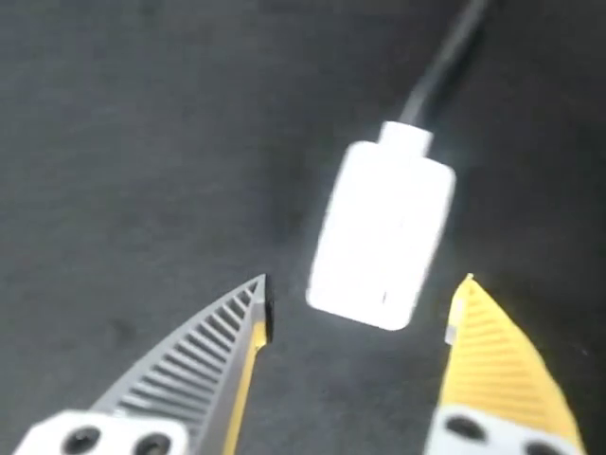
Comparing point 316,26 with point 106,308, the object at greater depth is point 106,308.
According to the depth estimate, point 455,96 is 125 mm from the camera.
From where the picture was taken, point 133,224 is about 146 mm away.
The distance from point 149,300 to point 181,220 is 32 mm.
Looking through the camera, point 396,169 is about 109 mm away.
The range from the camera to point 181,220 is 143 mm.
